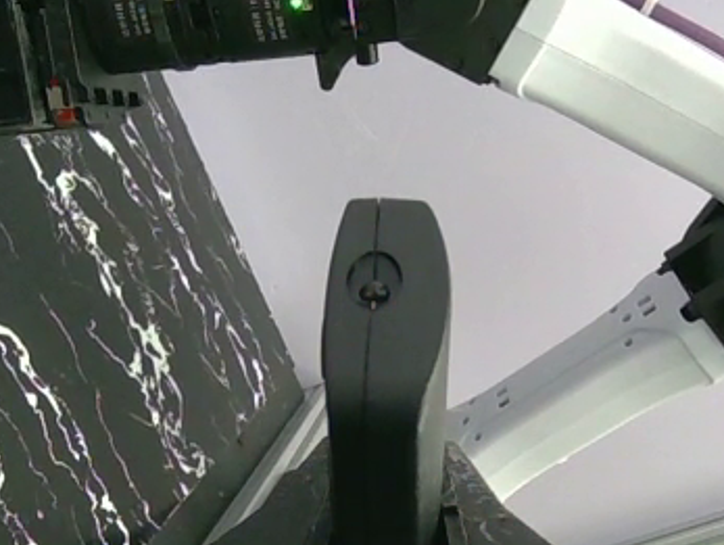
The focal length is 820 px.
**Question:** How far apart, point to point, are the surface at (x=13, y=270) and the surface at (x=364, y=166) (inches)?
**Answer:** My estimate is 17.3 inches.

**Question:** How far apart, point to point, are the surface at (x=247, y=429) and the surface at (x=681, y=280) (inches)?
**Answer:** My estimate is 13.6 inches.

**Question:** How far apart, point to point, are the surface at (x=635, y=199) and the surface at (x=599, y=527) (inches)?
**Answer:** My estimate is 13.9 inches.

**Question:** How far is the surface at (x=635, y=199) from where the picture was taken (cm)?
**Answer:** Around 78.6 centimeters.

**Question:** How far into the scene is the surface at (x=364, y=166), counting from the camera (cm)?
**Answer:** Roughly 82.1 centimeters.

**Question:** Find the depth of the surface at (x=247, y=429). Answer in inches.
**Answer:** Its depth is about 25.1 inches.

